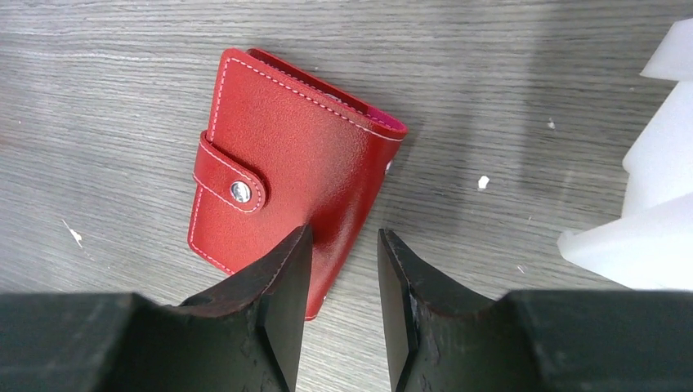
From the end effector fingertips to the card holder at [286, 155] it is 4.1cm.
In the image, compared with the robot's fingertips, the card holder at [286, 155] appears higher.
